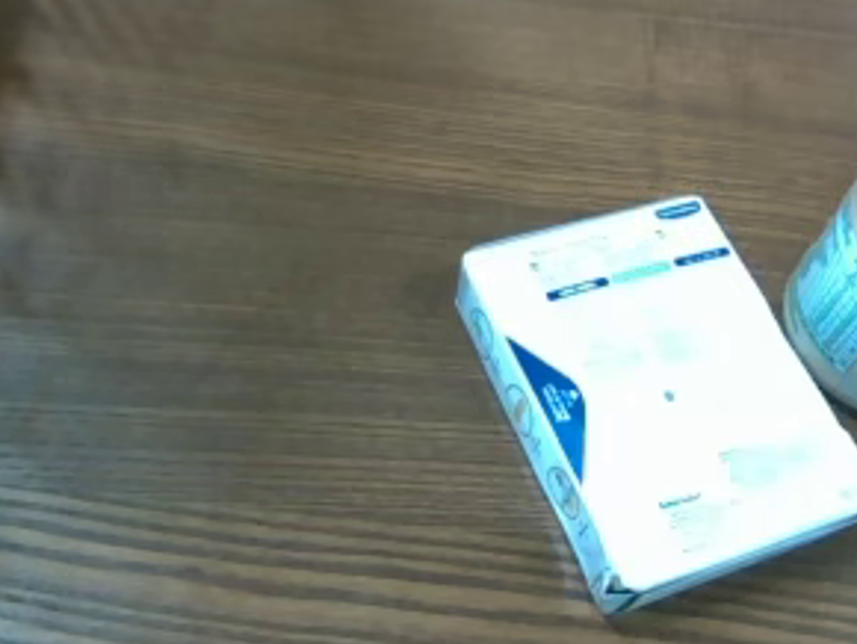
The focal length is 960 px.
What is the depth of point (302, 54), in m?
0.342
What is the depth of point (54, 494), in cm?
25.5
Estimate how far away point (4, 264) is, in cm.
28.7
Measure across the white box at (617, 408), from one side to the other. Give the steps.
True size ≈ 8.2 cm
Edge pixels: (527, 451), (781, 331)
Size in the image = sqrt((781 - 527)^2 + (451 - 331)^2) = 281 px
